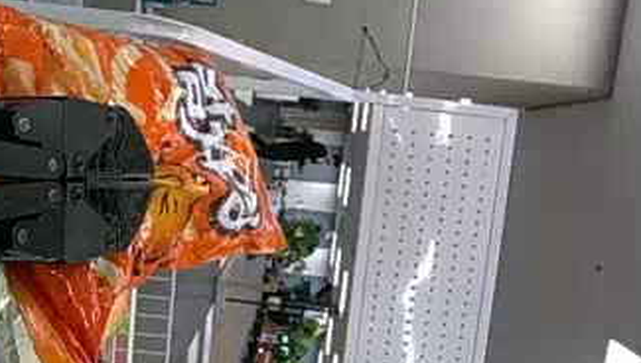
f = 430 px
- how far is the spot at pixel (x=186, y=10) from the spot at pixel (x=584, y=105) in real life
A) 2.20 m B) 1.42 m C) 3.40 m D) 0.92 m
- A
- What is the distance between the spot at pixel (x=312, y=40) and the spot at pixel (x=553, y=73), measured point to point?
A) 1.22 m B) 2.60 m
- A
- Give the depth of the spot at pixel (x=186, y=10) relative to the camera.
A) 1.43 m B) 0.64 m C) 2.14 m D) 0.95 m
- C
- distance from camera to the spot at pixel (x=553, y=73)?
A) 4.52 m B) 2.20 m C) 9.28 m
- B
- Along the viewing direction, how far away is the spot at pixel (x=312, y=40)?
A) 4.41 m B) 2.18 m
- B
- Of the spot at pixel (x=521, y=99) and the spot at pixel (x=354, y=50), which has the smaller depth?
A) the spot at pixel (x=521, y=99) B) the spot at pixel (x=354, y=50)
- B
